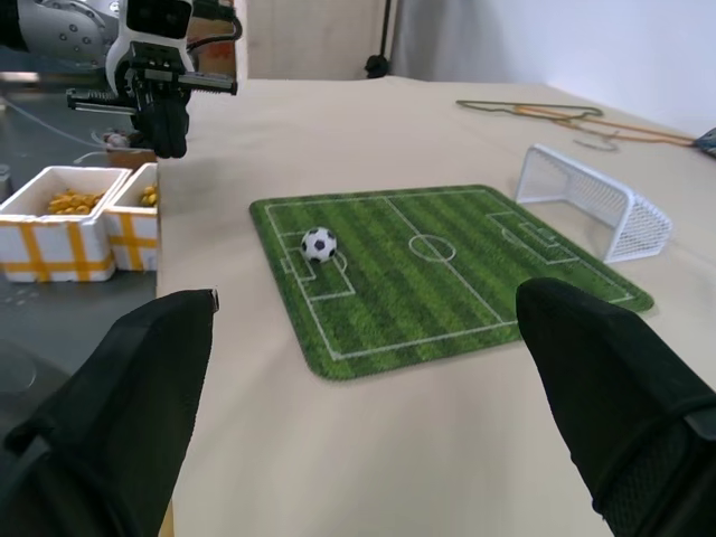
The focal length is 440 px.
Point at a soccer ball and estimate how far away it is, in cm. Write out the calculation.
Position in the image: (319, 243)
Edges: (301, 245), (336, 245)
Size in the image = 336 - 301 = 35 px
Actual size ≈ 2.2 cm
Distance = focal length × actual size / size in the image = 440 × 2.2 / 35 = 27.7 cm
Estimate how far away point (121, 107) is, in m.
0.338
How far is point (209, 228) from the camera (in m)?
0.320
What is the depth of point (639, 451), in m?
0.064
